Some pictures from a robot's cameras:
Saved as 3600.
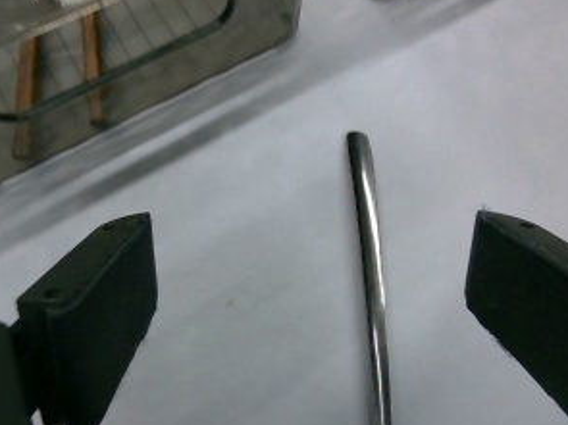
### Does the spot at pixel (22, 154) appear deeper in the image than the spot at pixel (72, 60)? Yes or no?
No.

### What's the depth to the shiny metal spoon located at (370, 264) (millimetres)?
157 mm from the camera.

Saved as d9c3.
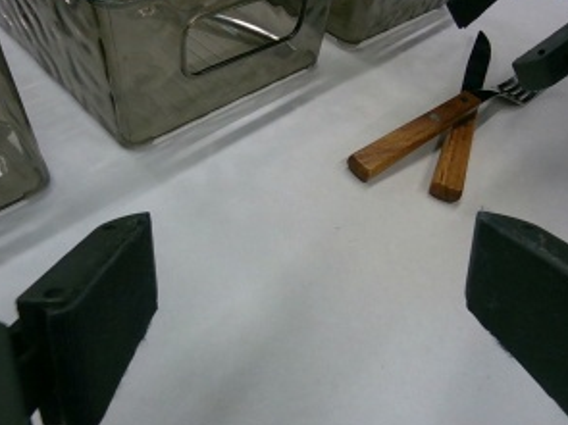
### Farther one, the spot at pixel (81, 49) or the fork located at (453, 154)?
the fork located at (453, 154)

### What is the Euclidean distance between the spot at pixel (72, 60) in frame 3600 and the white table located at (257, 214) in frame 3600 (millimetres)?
Somewhere around 101 mm.

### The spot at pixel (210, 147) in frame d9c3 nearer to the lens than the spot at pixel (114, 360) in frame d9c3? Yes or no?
No.

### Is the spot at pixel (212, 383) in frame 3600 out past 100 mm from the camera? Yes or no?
Yes.

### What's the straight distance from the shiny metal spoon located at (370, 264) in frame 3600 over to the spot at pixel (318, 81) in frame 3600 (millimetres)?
Just about 79 mm.

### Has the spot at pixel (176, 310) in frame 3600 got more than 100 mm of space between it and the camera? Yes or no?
Yes.

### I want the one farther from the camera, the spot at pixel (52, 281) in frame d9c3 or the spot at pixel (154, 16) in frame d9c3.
The spot at pixel (154, 16) in frame d9c3, it's more distant.

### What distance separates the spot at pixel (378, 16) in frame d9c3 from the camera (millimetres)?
About 300 mm.

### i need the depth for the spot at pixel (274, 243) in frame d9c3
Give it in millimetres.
Roughly 190 mm from the viewpoint.

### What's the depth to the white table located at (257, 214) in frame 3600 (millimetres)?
Around 160 mm.

